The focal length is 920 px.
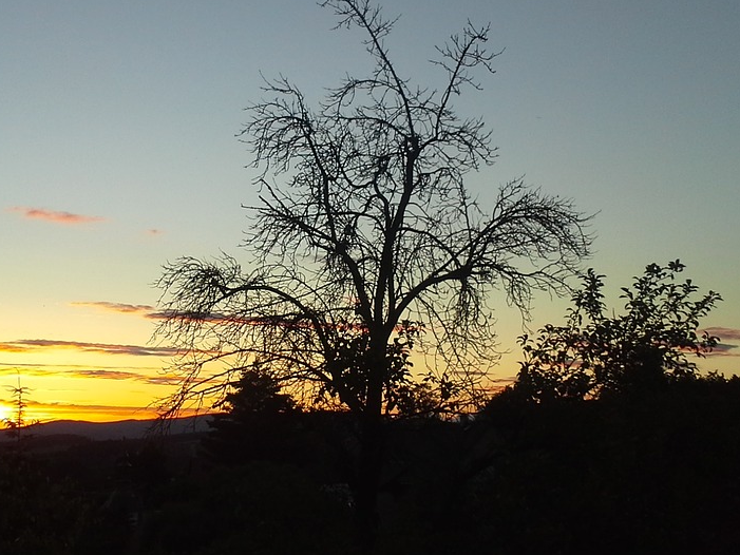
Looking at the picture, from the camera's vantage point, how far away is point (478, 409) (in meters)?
16.4

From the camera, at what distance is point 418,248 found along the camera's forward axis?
57.5 feet

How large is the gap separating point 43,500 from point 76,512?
5.77 ft

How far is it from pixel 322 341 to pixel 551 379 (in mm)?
3866

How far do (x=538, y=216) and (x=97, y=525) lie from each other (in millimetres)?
18335

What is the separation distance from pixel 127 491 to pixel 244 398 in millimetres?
27746

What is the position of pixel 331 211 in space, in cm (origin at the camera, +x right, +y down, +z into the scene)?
(-73, -125, 1747)

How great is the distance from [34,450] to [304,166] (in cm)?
950

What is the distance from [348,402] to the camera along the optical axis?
635 inches

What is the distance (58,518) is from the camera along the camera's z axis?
1837 cm

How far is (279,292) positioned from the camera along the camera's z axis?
17.3 metres

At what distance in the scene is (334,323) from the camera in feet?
55.3

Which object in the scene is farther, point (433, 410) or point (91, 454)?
point (91, 454)

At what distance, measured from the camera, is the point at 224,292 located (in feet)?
57.2

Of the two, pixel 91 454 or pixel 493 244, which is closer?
pixel 493 244

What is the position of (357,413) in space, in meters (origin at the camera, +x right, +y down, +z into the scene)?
(-0.25, 2.34, 16.24)

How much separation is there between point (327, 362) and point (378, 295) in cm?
209

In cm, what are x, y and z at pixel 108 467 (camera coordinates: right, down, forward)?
(-1612, 1176, 5611)

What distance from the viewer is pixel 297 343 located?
16.6 meters

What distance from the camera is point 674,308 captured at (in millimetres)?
16522
